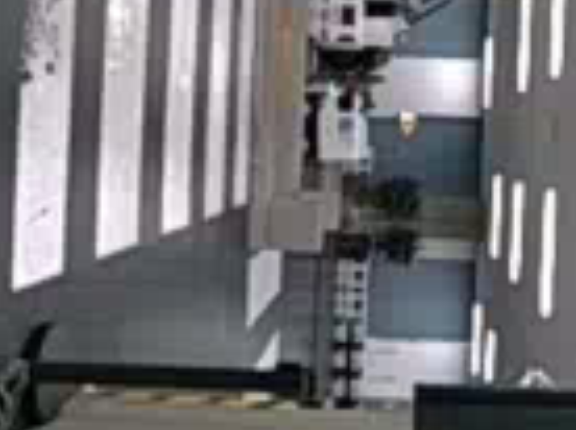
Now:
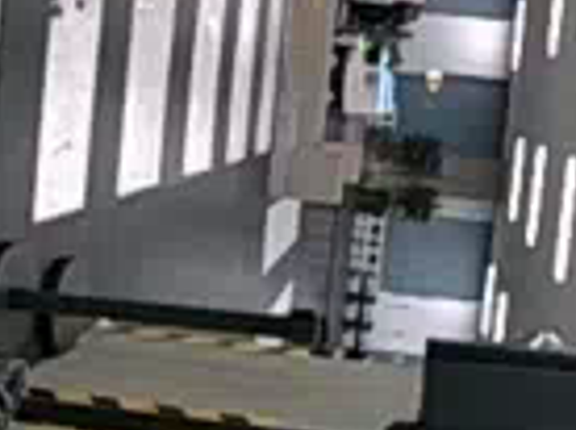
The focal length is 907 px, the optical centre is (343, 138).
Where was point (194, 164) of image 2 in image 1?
[172, 222]
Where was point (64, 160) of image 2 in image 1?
[41, 226]
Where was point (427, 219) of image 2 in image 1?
[409, 261]
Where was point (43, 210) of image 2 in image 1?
[22, 278]
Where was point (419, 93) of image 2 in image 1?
[393, 136]
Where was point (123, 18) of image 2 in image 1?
[93, 80]
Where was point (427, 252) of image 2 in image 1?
[411, 295]
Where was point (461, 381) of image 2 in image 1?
[449, 425]
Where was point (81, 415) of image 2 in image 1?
out of view
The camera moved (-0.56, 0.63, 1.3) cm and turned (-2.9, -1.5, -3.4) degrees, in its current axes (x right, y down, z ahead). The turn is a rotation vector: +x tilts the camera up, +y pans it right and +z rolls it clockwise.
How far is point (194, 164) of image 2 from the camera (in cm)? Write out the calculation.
In image 1: (172, 222)
Lens distortion: small
Without the rotation = (172, 222) rotated by (2.9, 1.5, 3.4) degrees = (194, 166)
Shift in y = 166 − 164 = 2 px, too small to triangulate
Depth ≈ 456.9 cm
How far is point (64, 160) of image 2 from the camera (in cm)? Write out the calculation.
In image 1: (41, 226)
Lens distortion: small
Without the rotation = (41, 226) rotated by (2.9, 1.5, 3.4) degrees = (65, 162)
Shift in y = 162 − 160 = 2 px, too small to triangulate
Depth ≈ 287.7 cm
